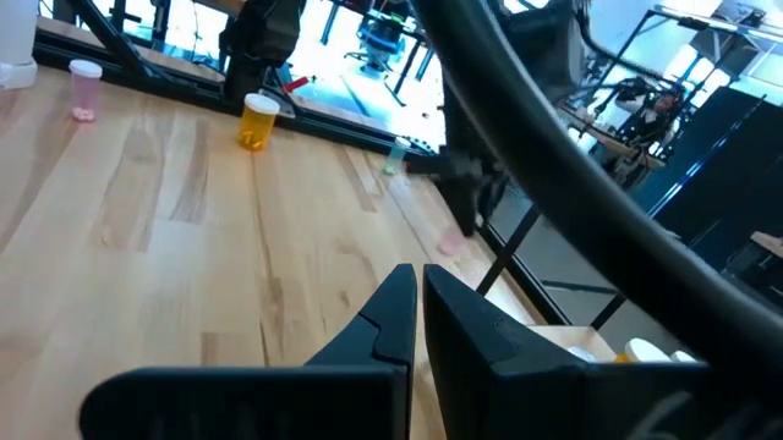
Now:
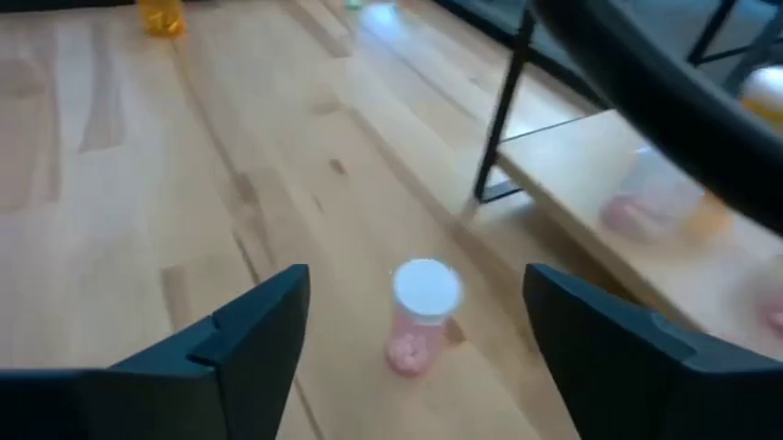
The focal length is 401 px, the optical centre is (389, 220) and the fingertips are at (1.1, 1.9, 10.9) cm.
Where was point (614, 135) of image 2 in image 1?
[558, 338]
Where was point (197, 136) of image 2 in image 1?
[252, 237]
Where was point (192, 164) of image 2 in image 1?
[243, 258]
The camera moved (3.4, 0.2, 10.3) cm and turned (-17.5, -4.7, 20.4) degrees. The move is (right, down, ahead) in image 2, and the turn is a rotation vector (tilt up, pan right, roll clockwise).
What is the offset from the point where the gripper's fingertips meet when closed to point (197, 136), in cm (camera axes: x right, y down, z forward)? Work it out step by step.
Same point in image 1: (252, 237)
Lens distortion: small
With the camera's turn undone = (252, 237) rotated by (17.5, 4.7, -20.4) degrees = (278, 157)
Disparity in x = 278 - 197 = 81 px
Pixels from centre = 278 - 389 = -111 px
Depth = (focal length · move right - pixels from centre · move ahead) / disparity = (401 · 3.4 - (-111) · 10.3) / 81 = (1363.4 - (-1143.3)) / 81 = 2506.7 / 81 = 30.9 cm
Right of the camera = (x - centre x) · depth / focal length = (197 - 389) · 30.9 / 401 = -14.8 cm
Down from the camera = (y - centre y) · depth / focal length = (136 - 220) · 30.9 / 401 = -6.5 cm
Offset = (right, down, depth) - fingertips = (-14.8, -6.5, 30.9) - (1.1, 1.9, 10.9) = (-15.9, -8.4, 20.0) cm
Between the fingers? no
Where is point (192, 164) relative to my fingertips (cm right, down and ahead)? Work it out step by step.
Same point in image 1: (243, 258)
Lens distortion: small
With the camera's turn undone = (243, 258) rotated by (17.5, 4.7, -20.4) degrees = (279, 180)
Disparity in x = 279 - 192 = 87 px
Pixels from centre = 279 - 389 = -110 px
Depth = (focal length · move right - pixels from centre · move ahead) / disparity = (401 · 3.4 - (-110) · 10.3) / 87 = (1363.4 - (-1133)) / 87 = 2496.4 / 87 = 28.7 cm
Right of the camera ≈ -14.2 cm
Down from the camera ≈ -4.0 cm
Offset = (right, down, depth) - fingertips = (-14.2, -4.0, 28.7) - (1.1, 1.9, 10.9) = (-15.3, -5.9, 17.8) cm
Between the fingers? no
